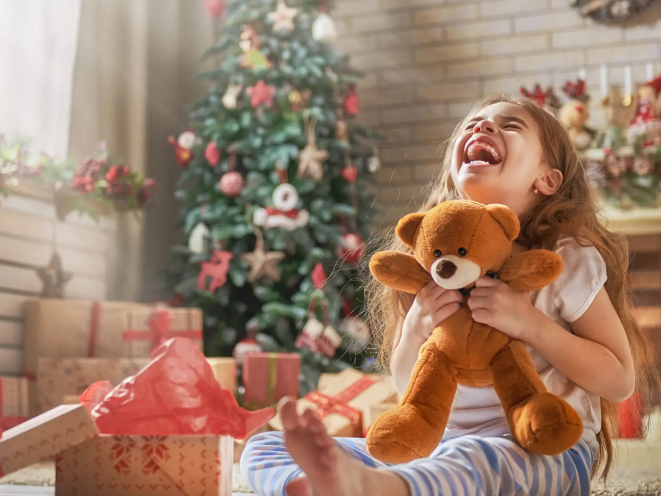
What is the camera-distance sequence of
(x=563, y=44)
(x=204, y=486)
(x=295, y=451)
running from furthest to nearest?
(x=563, y=44) > (x=204, y=486) > (x=295, y=451)

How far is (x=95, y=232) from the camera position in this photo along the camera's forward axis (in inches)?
135

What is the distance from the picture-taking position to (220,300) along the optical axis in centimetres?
340

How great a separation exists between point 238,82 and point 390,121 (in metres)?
0.82

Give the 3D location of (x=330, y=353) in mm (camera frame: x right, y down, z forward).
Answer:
(2, 386, 3206)

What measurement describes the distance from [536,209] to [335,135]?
2.19 meters

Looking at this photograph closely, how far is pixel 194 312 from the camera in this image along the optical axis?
9.55 ft

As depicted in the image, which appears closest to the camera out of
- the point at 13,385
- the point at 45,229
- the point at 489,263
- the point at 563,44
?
the point at 489,263

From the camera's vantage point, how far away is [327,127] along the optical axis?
3467mm

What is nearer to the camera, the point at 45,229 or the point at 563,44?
the point at 45,229

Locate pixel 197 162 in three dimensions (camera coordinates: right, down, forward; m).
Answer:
(-0.54, -0.35, 3.55)

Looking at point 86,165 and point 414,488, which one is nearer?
point 414,488

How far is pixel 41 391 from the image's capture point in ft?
8.78

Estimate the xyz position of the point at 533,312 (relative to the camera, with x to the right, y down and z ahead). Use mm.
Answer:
(268, 85, 1163)

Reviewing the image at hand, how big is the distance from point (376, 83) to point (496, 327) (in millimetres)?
3016

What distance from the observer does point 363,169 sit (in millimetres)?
3613

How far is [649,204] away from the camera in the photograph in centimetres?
320

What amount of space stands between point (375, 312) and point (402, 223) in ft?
1.45

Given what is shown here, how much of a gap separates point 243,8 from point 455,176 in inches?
94.5

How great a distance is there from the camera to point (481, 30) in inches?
153

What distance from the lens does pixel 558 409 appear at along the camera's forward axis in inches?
41.2

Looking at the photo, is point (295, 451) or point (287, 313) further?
point (287, 313)

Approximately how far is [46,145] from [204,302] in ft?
2.80
